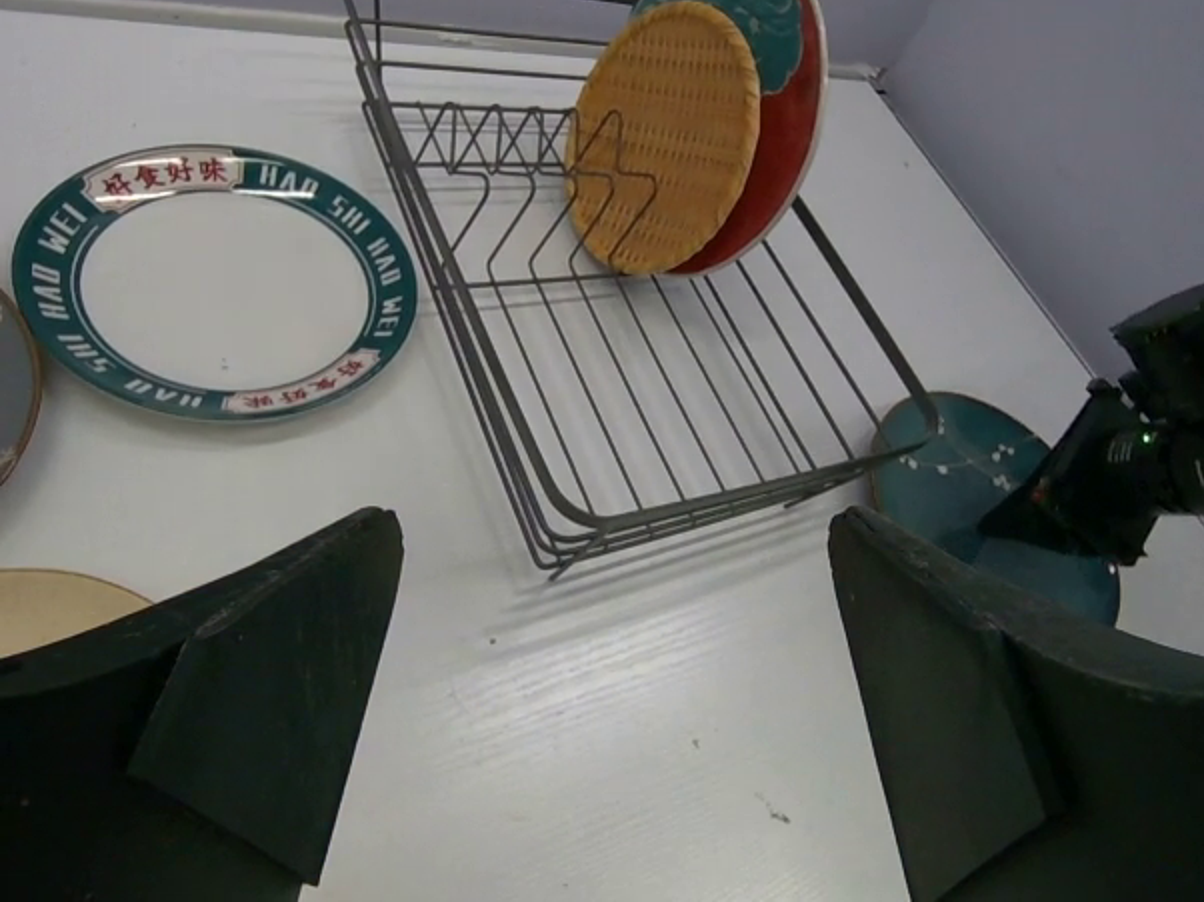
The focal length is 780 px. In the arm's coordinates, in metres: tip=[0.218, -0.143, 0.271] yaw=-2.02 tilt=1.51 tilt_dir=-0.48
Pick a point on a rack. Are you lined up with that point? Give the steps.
Rack: pixel (651, 411)
Going straight down, the gripper lands at: (424, 787)
Gap right in the picture ≈ 0.111 m
Gap up in the picture ≈ 0.235 m
Picture right, in the arm's axes = (cos(yaw), sin(yaw)) = (cos(-2.02), sin(-2.02)) = (-0.434, -0.901)
Picture up, in the arm's axes = (-sin(yaw), cos(yaw)) = (0.901, -0.434)
Move = gap right · picture right + gap up · picture up = 0.111 · (-0.434, -0.901) + 0.235 · (0.901, -0.434) = (0.164, -0.202) m
Target = tip + move = (0.218, -0.143) + (0.164, -0.202) = (0.382, -0.345) m
Distance to move = √(0.164² + (-0.202)²) = 0.260 m
Lined up (within 0.02 m)? 0.260 ≥ 0.02, so no
